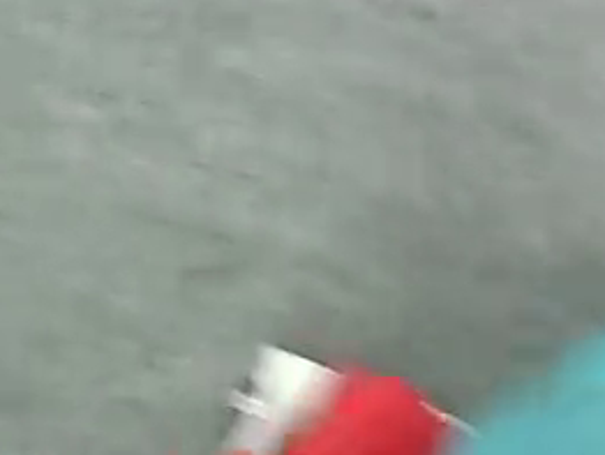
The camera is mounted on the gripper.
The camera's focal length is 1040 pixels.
1. 10 centimetres: is the point at [33, 35] farther than that from the camera?
Yes.
2. How far is it from the point at [95, 326] over to the point at [33, 35] in centimetres? Digits only.
6.7
3. Is the point at [557, 98] out past 20 centimetres from the camera?
Yes.
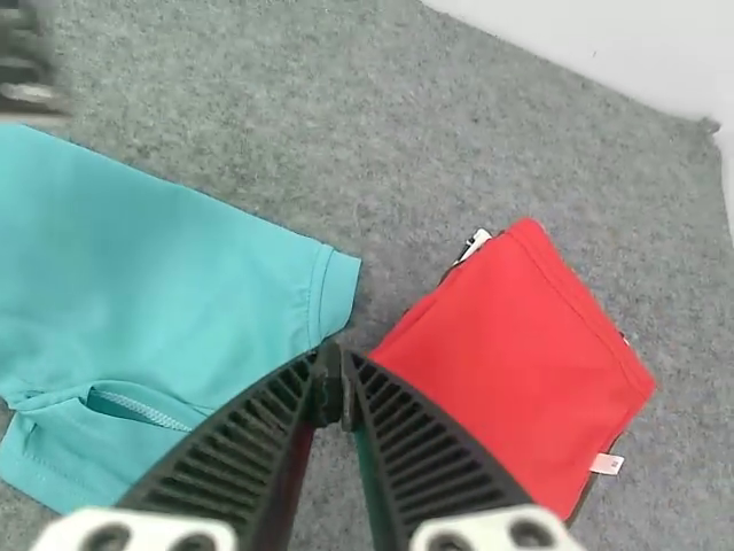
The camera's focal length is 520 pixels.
4. 100 centimetres: is the point at [614, 136] farther than that from the camera?
No.
5. How far is it from the point at [315, 332] over to the folded shirt at pixel [516, 346] in centimetres? Digits only.
12.9
6. Is the folded shirt at pixel [516, 346] out past 66 centimetres from the camera?
No.
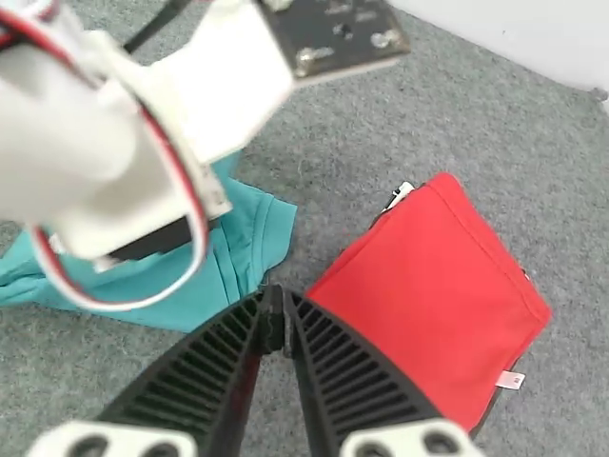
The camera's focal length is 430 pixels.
7. 68 centimetres: is the folded red shirt at pixel [434, 286] farther than that from the camera?
No.
8. How far is it from the folded red shirt at pixel [434, 286] over to the point at [585, 16] in centimetres? Digits only.
39.3
9. Is the point at [528, 111] out past 30 centimetres from the camera?
Yes.
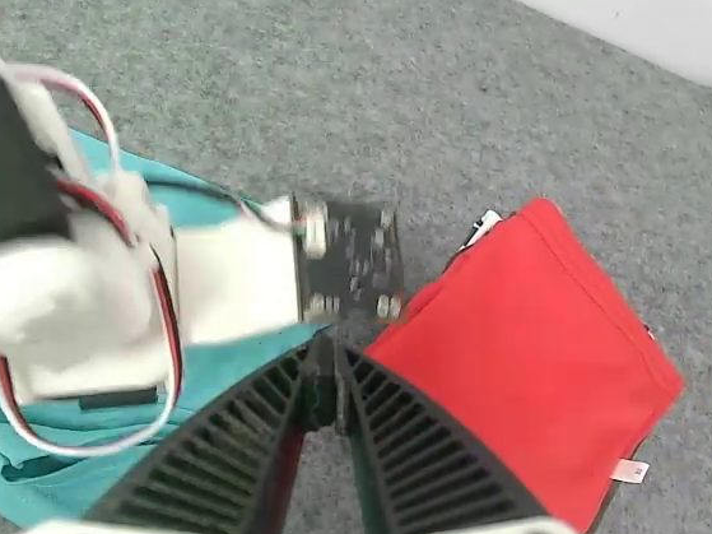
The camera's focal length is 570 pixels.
10. 20 centimetres: is the red shirt at pixel [534, 352] farther than that from the camera?
Yes.
11. How far is it from the teal shirt at pixel [5, 474] over to the red shirt at pixel [534, 352] in centimetres? Digits only.
27.3
12. Is the teal shirt at pixel [5, 474] out past 10 centimetres from the camera?
Yes.
